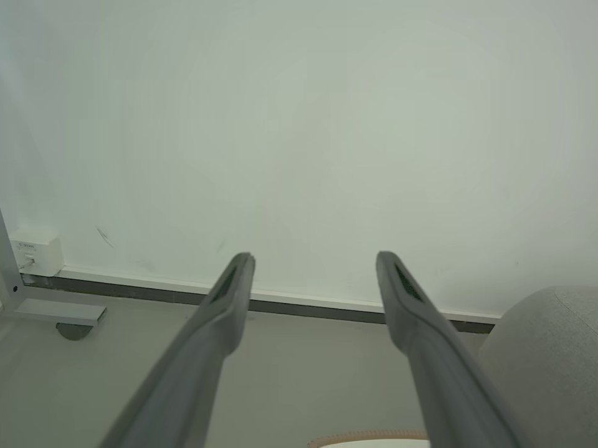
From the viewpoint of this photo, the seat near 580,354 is 43.2 centimeters away.
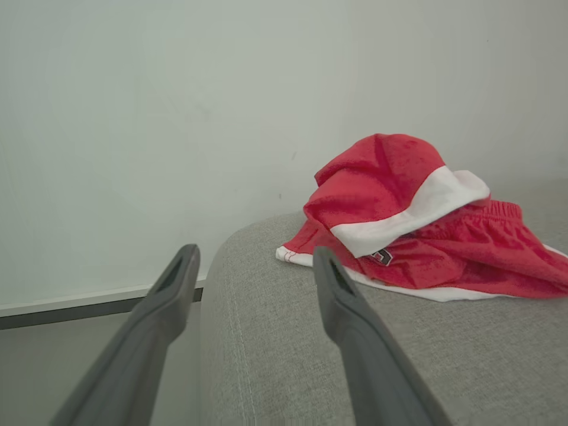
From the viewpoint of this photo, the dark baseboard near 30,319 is 56.9 centimeters away.
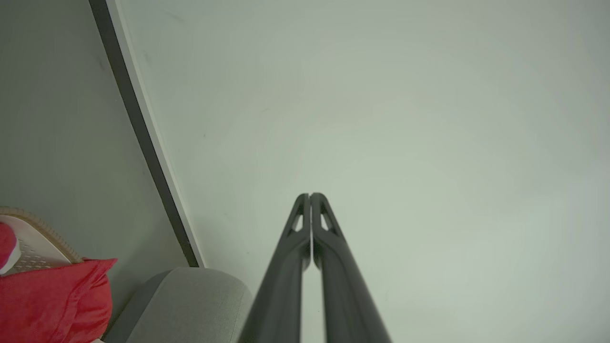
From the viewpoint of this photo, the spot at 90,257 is 51.7 centimeters away.
